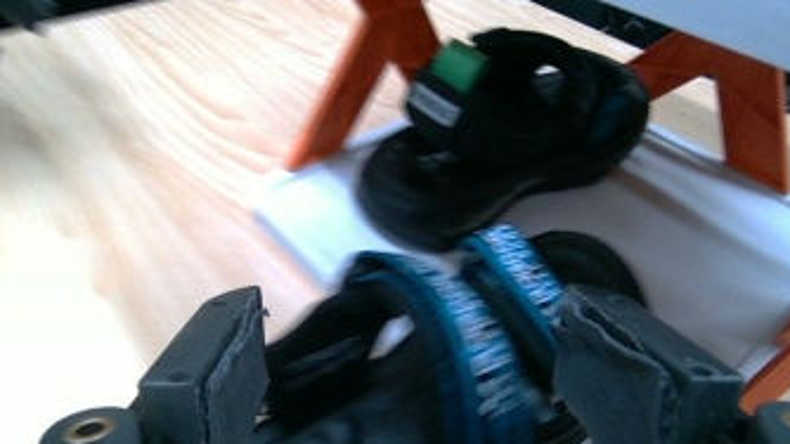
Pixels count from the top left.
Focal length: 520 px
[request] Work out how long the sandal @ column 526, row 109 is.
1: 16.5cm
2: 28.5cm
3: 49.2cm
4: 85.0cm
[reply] 1: 16.5cm
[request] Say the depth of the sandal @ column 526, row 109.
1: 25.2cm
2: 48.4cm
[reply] 1: 25.2cm
